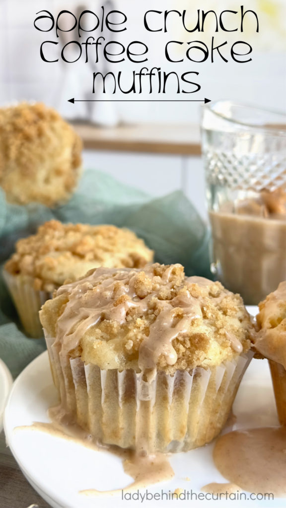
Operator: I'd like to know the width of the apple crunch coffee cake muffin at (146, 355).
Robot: 7 cm.
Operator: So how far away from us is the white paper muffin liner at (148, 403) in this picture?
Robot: 29 cm.
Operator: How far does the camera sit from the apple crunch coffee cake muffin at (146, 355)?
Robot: 27 cm.
